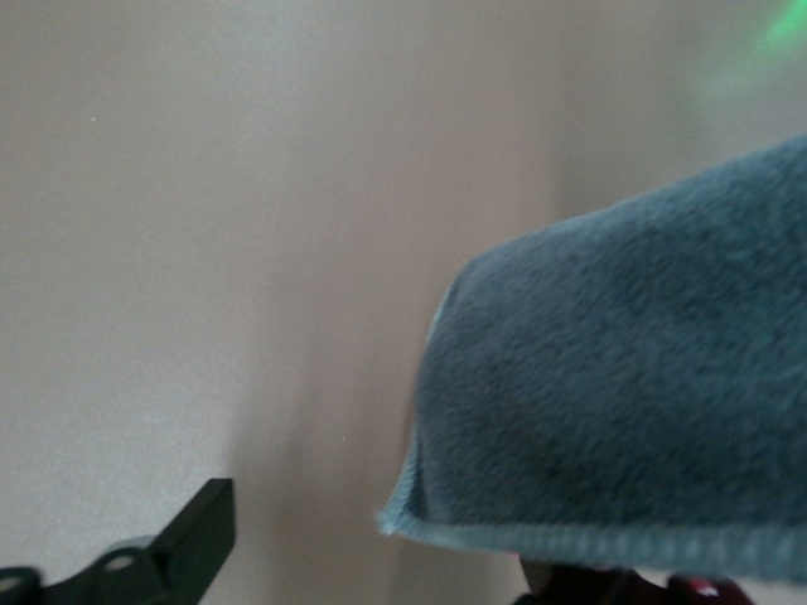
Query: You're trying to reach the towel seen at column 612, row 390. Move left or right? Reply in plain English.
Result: Hmm, right.
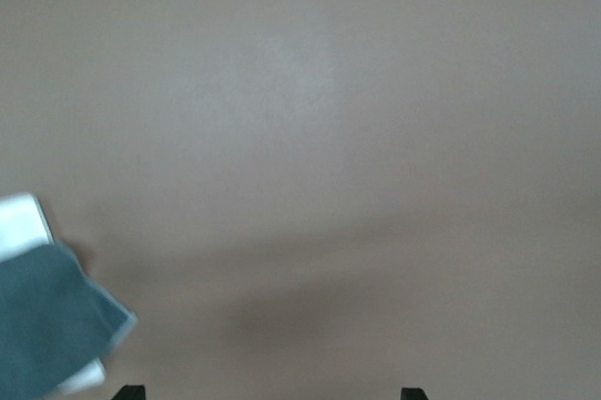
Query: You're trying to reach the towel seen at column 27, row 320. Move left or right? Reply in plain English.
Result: Hmm, left.
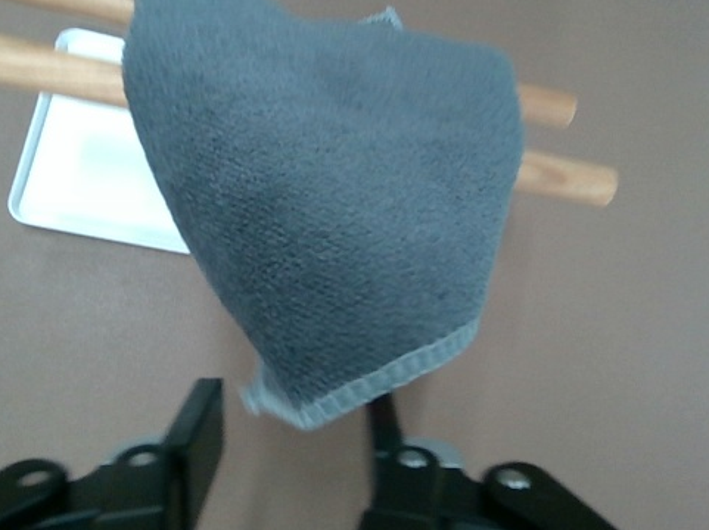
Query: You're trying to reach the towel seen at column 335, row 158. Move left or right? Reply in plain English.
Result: Hmm, right.
